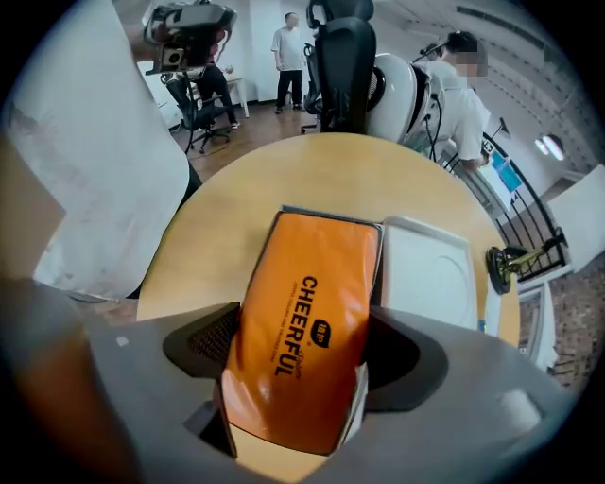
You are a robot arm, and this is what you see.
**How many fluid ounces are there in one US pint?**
16 fluid ounces

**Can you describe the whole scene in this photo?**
A gripper's two dark jaws reach over a round wooden table, on either side of an orange package that sits in a shallow box beside a white tray. Behind the table are black office chairs and a few people, including one standing near the wall and one in a white shirt by a railing. The fisheye lens leaves the corners of the view dark.

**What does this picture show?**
It shows a gripper at an orange package marked "CHEERFUL" on a round wooden table, with people and office chairs in the background.

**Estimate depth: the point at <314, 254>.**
Its depth is about 10.0 cm.

